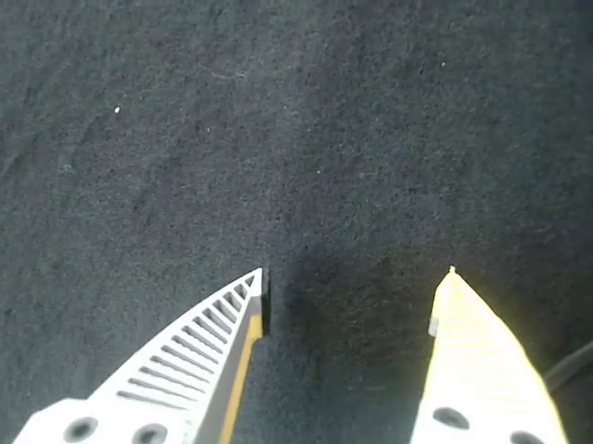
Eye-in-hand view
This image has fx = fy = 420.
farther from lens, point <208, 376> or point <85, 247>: point <85, 247>
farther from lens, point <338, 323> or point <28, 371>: point <28, 371>
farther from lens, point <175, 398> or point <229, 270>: point <229, 270>
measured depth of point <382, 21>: 130 millimetres
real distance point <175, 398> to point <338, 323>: 61 millimetres
